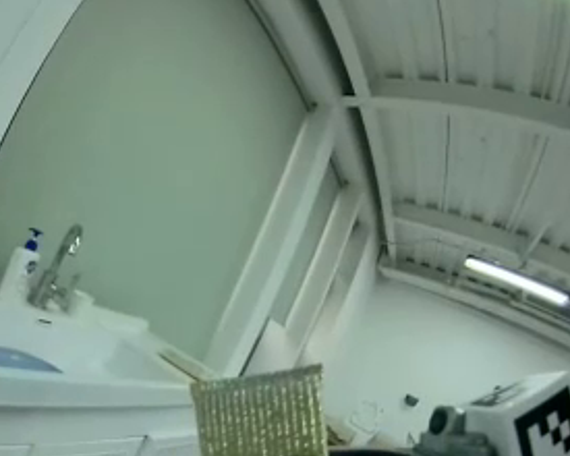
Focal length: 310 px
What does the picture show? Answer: A tilted view of a room with a white sink, a metal faucet and a pump bottle on the left, a shiny greenish-gold ribbed scrubber at the bottom, and a white ceiling with a tube light.
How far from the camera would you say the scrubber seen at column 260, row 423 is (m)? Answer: 0.17 m
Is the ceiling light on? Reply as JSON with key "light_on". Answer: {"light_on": true}
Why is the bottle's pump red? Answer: It's blue, not red.
